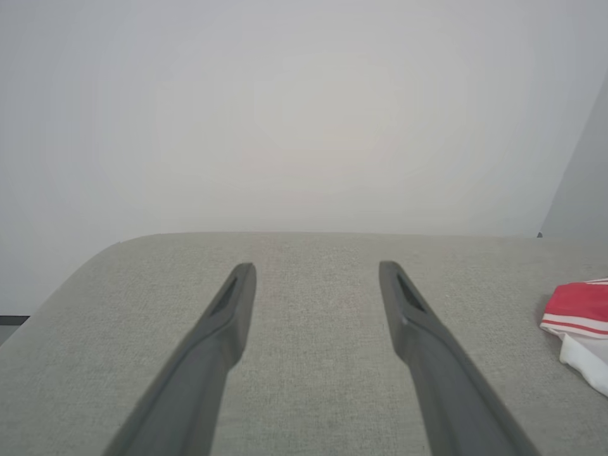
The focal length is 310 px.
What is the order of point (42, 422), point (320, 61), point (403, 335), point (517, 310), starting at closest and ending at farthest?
point (403, 335), point (42, 422), point (517, 310), point (320, 61)

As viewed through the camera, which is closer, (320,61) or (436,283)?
(436,283)

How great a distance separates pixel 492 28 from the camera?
1.632 feet

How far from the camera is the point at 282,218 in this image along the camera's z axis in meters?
0.632

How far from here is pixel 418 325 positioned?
7.6 centimetres

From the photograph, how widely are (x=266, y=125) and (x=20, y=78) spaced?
403mm

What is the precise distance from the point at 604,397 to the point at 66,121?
78.6 cm

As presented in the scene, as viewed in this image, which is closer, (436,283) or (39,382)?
(39,382)

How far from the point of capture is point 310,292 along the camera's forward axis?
0.344 metres

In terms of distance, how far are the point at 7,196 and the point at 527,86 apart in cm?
100.0

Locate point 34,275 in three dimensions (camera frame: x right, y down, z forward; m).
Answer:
(-0.575, 0.102, 0.677)

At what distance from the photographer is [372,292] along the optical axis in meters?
0.341

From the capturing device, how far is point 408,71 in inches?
20.58

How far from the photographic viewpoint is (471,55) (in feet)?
1.692

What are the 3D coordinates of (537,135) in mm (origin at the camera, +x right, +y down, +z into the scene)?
(465, -185, 582)

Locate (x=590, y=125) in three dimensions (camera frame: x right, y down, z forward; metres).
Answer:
(0.583, -0.208, 0.578)

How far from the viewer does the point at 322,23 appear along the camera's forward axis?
0.484 metres

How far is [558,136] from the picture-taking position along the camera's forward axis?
58.4 cm

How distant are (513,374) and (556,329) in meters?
0.075

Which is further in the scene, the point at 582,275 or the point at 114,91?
the point at 114,91

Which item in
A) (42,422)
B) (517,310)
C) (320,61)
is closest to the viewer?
(42,422)

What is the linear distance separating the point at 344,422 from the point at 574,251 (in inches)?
16.88

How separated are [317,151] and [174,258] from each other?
0.310m
